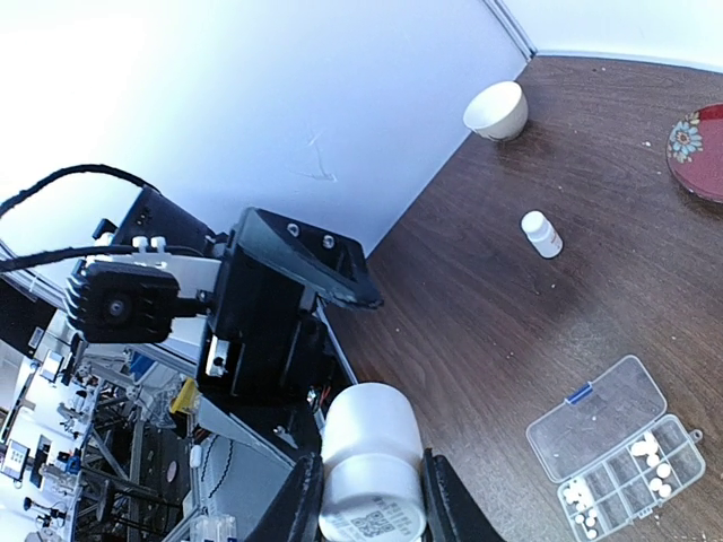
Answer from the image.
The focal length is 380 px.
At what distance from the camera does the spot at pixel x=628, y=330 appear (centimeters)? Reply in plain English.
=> The distance between the lens and the spot at pixel x=628, y=330 is 32.1 centimeters.
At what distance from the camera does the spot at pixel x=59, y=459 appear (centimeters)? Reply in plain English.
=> The distance between the lens and the spot at pixel x=59, y=459 is 237.7 centimeters.
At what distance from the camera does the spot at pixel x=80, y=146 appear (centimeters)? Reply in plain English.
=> The distance between the lens and the spot at pixel x=80, y=146 is 51.7 centimeters.
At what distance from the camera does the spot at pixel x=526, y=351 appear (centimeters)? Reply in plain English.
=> The distance between the lens and the spot at pixel x=526, y=351 is 40.1 centimeters.
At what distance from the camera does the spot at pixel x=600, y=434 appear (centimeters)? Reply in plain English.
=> The distance between the lens and the spot at pixel x=600, y=434 is 28.6 centimeters.
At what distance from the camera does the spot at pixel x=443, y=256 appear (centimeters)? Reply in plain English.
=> The distance between the lens and the spot at pixel x=443, y=256 is 58.4 centimeters.
